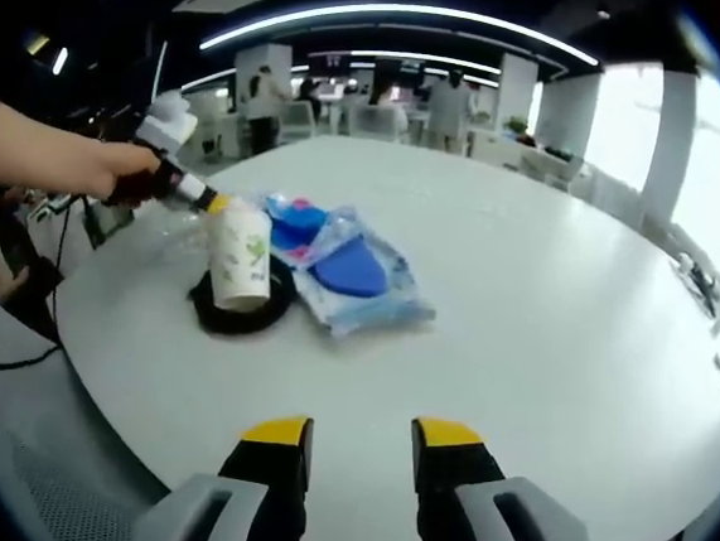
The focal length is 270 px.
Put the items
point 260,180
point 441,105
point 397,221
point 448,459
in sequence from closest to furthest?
point 448,459 → point 397,221 → point 260,180 → point 441,105

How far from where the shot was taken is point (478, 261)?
0.343 metres

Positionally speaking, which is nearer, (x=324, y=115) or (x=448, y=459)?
(x=448, y=459)

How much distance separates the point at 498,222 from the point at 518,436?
0.404m

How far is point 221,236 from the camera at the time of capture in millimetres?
209

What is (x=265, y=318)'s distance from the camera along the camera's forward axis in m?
0.230

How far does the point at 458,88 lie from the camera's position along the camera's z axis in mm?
2054

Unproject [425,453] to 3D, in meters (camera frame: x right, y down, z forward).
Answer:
(0.023, 0.061, 0.073)

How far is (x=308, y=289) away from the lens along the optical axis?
0.257 meters

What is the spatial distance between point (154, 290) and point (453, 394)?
0.349 metres

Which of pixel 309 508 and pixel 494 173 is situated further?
pixel 494 173

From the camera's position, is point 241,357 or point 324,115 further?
point 324,115

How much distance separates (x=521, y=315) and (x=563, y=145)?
17.939 feet

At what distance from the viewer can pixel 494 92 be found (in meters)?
4.154

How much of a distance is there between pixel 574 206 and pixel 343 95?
3.327 m

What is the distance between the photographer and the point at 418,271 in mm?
314

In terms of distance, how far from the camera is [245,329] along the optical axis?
221 mm

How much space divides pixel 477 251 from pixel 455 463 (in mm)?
343

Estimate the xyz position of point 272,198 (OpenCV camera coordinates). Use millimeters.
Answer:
(-121, -102, 351)

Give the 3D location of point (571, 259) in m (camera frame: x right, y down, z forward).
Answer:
(0.401, -0.031, 0.389)

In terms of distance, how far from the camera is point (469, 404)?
7.10 inches

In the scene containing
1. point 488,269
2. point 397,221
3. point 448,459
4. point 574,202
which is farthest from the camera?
point 574,202

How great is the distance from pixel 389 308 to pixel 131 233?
1.663 feet
